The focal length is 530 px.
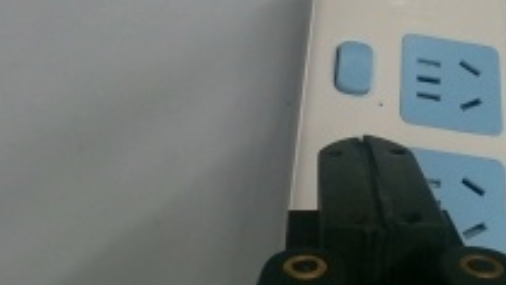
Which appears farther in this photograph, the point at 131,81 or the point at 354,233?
the point at 131,81

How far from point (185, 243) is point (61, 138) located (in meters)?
0.06

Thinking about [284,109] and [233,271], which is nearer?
[233,271]

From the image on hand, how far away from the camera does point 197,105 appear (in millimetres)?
195

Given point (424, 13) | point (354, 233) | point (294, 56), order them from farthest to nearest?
point (294, 56) → point (424, 13) → point (354, 233)

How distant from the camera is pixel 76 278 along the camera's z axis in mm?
172

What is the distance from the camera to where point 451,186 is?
157mm

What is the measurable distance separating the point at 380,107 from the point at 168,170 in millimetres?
76

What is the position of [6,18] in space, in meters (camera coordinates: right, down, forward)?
(-0.091, -0.046, 0.206)

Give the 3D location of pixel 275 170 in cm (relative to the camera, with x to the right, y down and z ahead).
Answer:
(0.8, 1.0, 18.6)

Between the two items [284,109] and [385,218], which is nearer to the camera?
[385,218]

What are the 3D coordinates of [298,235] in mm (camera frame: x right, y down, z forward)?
(8, 15, 87)

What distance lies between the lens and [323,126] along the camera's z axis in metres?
0.16

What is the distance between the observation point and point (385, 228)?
0.08 meters

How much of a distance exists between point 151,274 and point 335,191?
10.3cm

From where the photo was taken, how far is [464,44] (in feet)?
0.58

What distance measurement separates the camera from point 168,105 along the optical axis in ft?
0.64

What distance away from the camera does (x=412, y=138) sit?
163 mm

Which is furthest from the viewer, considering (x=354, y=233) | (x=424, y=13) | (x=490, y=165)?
(x=424, y=13)

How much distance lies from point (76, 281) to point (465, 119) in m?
0.14

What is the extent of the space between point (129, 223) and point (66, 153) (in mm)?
34

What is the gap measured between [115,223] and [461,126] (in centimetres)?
11.8

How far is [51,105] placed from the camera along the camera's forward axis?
194mm
